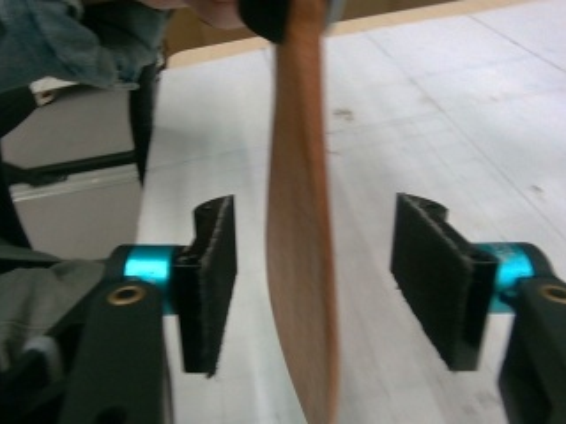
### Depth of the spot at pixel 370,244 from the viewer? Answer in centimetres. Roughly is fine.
The distance between the lens and the spot at pixel 370,244 is 23 centimetres.

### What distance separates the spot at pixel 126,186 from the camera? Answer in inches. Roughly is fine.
The spot at pixel 126,186 sits 54 inches from the camera.

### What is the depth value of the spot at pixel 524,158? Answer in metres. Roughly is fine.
The distance from the camera to the spot at pixel 524,158 is 0.27 metres.

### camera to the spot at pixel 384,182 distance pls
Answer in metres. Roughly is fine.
The z-distance from the camera to the spot at pixel 384,182 is 0.27 metres.

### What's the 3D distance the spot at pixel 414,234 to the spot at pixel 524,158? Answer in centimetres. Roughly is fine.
The distance of the spot at pixel 414,234 from the spot at pixel 524,158 is about 22 centimetres.

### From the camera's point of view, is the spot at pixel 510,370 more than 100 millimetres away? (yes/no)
No

